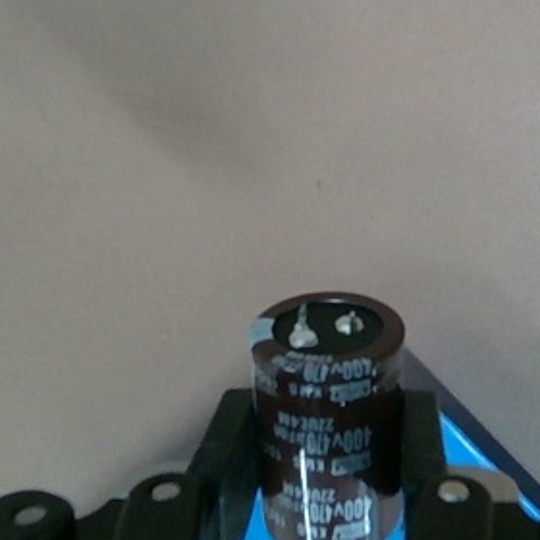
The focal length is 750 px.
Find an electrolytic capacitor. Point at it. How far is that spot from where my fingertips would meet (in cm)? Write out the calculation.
Where the fingertips would meet: at (327, 460), depth: about 16.4 cm
Electrolytic capacitor: at (326, 431), depth: about 13.4 cm
Ahead = object depth - fingertip depth = 13.4 - 16.4 = -3.0 cm
Right of the fingertips: about 0.2 cm
Down from the fingertips: about -1.7 cm
Straight-line distance = sqrt(ahead^2 + right^2 + down^2) = sqrt((-3.0)^2 + 0.2^2 + (-1.7)^2) = 3.5 cm
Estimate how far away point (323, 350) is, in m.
0.138
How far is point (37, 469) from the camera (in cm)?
31.8
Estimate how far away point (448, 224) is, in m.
0.285
